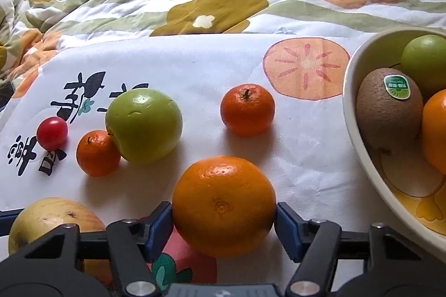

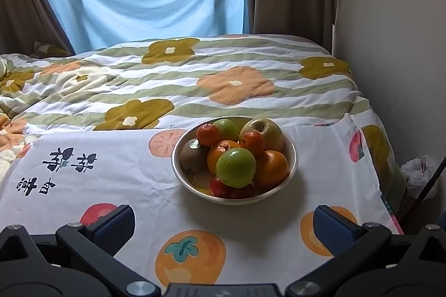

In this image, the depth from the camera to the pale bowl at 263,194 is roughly 37 centimetres.
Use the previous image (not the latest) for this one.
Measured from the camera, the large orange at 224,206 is 12 centimetres away.
